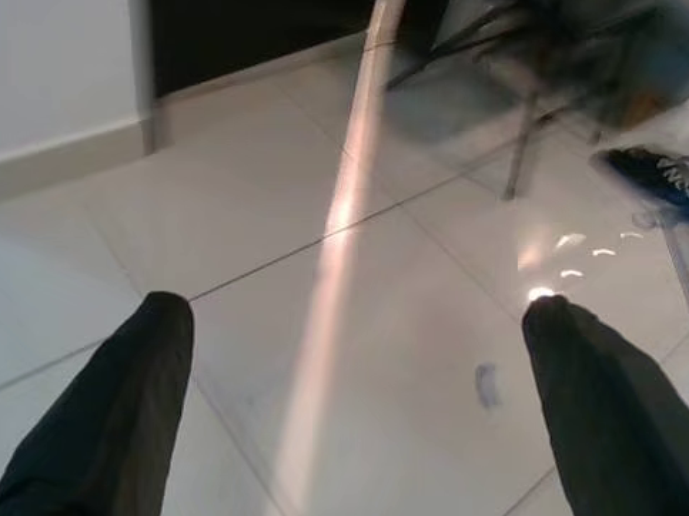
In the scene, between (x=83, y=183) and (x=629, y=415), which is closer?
(x=629, y=415)

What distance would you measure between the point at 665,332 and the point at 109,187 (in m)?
1.075

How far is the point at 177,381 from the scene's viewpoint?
0.085m

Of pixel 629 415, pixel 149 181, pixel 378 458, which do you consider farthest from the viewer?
pixel 149 181

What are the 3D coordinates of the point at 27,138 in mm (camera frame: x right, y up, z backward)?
(-506, 190, -883)

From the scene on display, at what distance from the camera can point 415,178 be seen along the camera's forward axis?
120.9cm

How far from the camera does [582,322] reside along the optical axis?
0.093 m

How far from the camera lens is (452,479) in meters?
0.854

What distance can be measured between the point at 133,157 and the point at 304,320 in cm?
44.5

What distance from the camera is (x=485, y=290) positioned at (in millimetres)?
1077

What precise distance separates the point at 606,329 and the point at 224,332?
837 millimetres

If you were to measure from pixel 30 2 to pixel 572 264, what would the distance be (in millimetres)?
1048

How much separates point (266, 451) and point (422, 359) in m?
0.300

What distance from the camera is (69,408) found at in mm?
72

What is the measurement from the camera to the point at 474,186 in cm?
124.2

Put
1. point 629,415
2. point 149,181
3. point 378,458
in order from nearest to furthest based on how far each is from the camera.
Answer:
point 629,415, point 378,458, point 149,181

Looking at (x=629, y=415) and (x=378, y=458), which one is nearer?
(x=629, y=415)

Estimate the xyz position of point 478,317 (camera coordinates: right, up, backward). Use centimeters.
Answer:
(23.7, -10.5, -103.7)

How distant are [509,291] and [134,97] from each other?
75.9 centimetres

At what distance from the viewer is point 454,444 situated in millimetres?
886

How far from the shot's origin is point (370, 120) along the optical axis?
1.288 m

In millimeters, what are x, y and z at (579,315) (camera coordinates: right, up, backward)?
(39, -9, -96)
